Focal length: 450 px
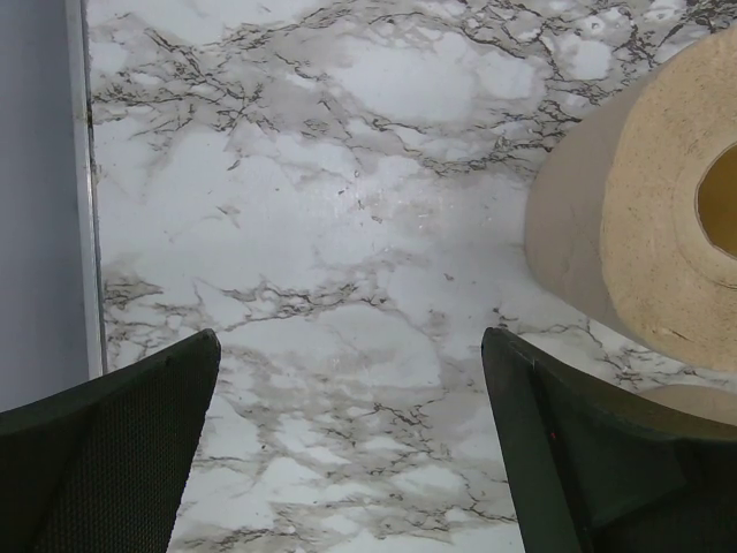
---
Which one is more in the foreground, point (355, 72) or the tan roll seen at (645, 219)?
the tan roll seen at (645, 219)
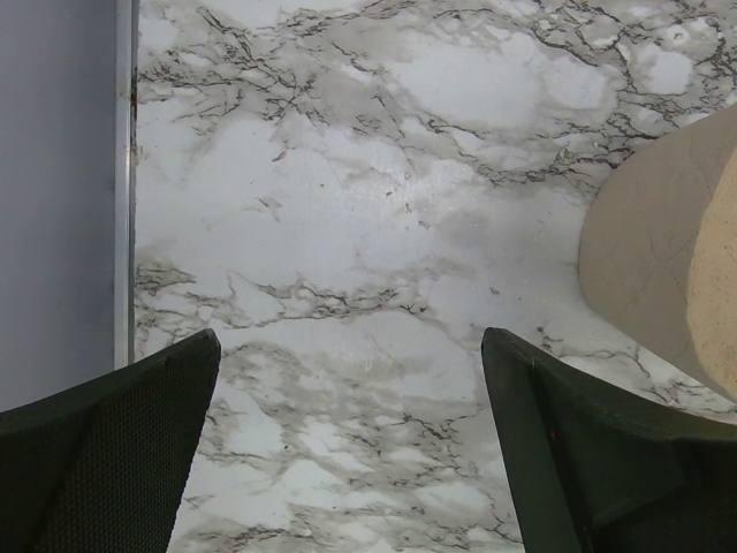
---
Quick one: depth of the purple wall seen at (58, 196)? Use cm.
25.9 centimetres
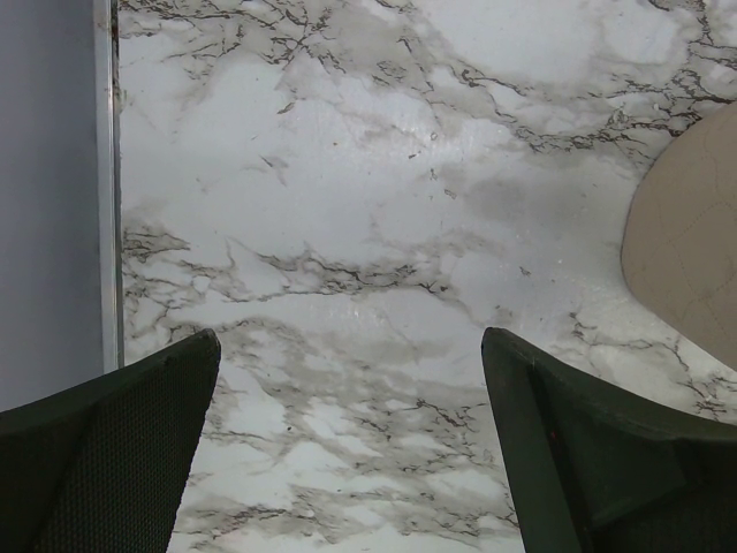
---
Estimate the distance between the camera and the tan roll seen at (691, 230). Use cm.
15.8 centimetres
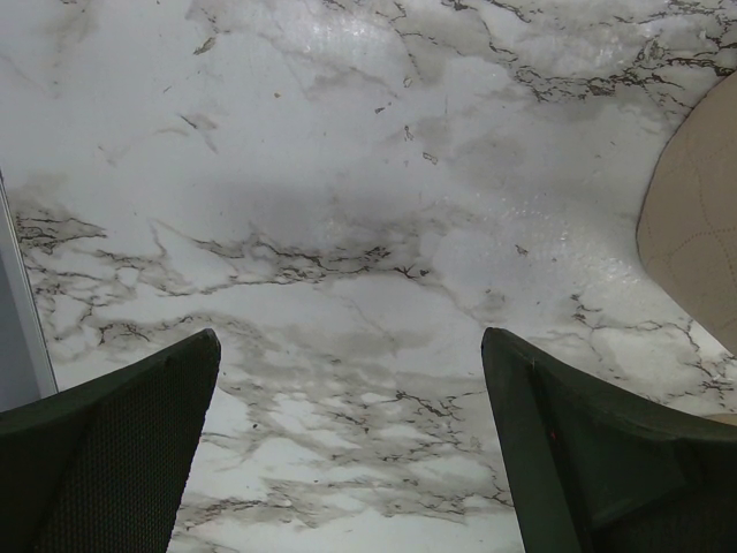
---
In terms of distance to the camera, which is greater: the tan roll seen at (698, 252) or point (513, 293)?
point (513, 293)
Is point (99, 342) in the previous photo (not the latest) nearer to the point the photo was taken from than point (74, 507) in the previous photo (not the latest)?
no
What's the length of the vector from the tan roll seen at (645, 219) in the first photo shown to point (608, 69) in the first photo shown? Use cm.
13.9 centimetres
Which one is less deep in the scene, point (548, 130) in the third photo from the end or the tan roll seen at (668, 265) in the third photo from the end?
the tan roll seen at (668, 265) in the third photo from the end
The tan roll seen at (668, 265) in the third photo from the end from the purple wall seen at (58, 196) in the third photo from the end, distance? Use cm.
30.5 centimetres
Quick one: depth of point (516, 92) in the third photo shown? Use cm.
20.7 centimetres
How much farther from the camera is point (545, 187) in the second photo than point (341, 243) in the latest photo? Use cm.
5.1 centimetres
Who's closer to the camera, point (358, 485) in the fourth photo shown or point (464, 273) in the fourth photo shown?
point (464, 273) in the fourth photo shown
